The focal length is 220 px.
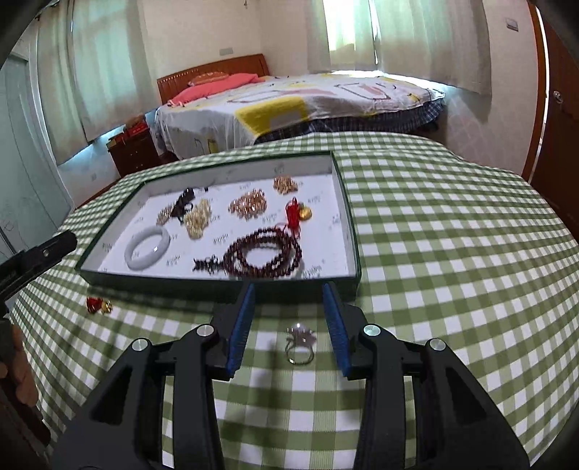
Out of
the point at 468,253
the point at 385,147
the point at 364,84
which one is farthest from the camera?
the point at 364,84

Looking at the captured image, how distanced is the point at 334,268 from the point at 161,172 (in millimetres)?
446

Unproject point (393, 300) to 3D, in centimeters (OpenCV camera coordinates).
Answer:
(8.1, 5.3, 15.5)

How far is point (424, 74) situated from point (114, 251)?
1.723 m

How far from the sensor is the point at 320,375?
0.405 feet

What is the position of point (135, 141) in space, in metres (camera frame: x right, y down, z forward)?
(-1.438, -0.861, 1.594)

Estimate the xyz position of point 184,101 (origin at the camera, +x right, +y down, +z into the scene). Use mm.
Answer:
(-949, -1201, 1600)

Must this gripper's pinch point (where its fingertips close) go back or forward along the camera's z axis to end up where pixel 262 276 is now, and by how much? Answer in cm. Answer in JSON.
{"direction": "forward", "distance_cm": 5.1}

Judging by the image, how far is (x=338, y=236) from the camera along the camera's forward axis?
0.214m

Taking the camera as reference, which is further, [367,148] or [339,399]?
[367,148]

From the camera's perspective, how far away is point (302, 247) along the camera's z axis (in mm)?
209

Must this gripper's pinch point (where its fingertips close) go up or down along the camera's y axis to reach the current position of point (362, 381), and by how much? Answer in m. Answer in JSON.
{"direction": "down", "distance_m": 0.059}

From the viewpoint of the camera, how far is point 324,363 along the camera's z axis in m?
0.129

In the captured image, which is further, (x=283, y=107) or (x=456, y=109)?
(x=456, y=109)

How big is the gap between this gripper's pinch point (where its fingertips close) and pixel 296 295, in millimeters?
30

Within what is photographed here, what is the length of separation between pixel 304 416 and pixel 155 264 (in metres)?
0.212

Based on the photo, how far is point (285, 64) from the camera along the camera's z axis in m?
2.029

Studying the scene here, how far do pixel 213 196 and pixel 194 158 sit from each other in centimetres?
23.7

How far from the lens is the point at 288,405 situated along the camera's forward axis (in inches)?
4.34

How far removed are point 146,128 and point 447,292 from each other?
2.319 m

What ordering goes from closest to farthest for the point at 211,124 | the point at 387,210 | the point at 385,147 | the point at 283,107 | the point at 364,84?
the point at 387,210 → the point at 385,147 → the point at 283,107 → the point at 211,124 → the point at 364,84

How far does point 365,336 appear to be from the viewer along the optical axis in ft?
0.236

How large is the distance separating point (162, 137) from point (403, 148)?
6.968 ft

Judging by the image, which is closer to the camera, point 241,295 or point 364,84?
point 241,295

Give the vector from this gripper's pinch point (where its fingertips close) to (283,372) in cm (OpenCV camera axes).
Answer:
(-0.5, 5.6, -0.1)

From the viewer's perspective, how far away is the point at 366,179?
29.0cm

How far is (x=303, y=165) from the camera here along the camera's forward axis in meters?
0.304
